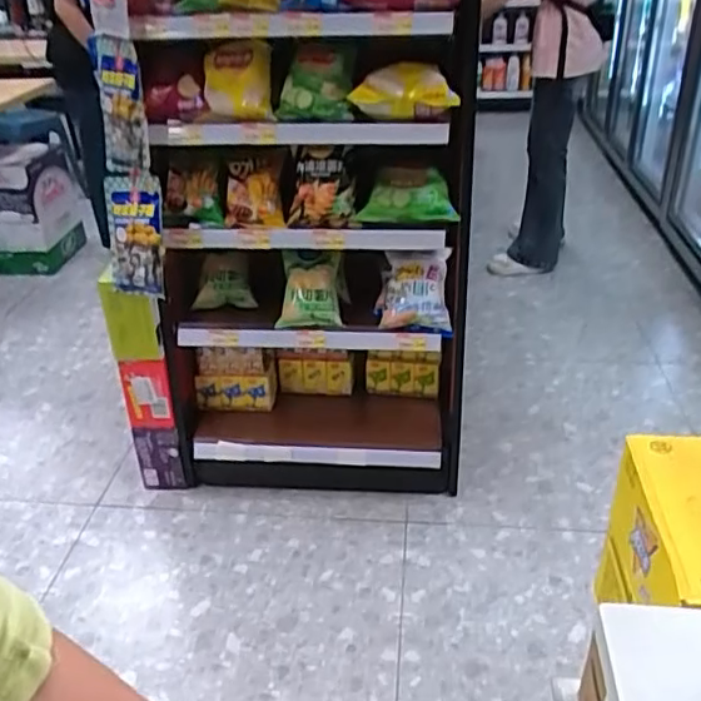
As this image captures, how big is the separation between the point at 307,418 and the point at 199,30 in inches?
39.10

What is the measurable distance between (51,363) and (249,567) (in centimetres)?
130.8

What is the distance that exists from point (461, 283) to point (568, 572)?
0.730m

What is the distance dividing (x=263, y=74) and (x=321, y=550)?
1.133 m

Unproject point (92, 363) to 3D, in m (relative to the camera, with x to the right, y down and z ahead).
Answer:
(-0.901, 0.046, 2.516)

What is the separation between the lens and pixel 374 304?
1794 millimetres

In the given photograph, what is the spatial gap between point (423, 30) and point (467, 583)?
1.278 metres

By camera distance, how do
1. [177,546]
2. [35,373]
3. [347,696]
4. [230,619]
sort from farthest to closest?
[35,373]
[177,546]
[230,619]
[347,696]

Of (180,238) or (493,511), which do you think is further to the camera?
(493,511)

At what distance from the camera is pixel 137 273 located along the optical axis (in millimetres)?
1594

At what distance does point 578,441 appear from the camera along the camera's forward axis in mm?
2140

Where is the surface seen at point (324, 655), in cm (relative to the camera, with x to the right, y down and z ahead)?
(-5.2, 62.0, 146.9)

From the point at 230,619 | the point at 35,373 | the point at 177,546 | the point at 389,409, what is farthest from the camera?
the point at 35,373

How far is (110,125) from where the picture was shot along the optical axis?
5.084ft

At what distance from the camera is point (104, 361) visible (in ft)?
8.305

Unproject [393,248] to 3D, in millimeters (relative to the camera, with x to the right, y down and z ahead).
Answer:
(99, -234, 1653)

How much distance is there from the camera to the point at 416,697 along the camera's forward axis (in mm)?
1390

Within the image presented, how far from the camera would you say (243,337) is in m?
1.730

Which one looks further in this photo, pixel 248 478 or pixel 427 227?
pixel 248 478

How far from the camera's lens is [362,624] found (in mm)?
1538

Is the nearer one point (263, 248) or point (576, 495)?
point (263, 248)

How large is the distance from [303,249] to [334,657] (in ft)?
2.883

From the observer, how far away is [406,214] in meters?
1.611
